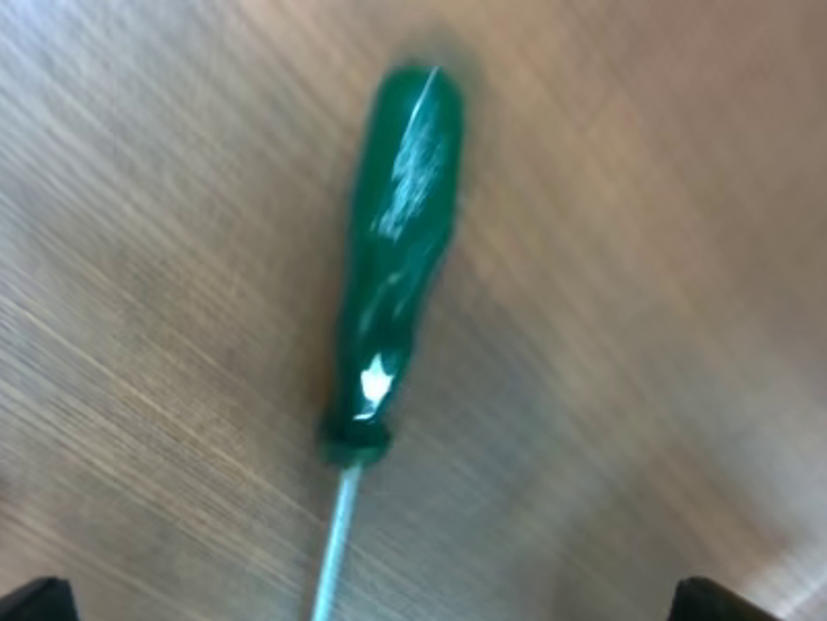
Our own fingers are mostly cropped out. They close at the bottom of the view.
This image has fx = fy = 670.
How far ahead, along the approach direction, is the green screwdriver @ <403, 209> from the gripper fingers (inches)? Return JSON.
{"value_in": 1.7}
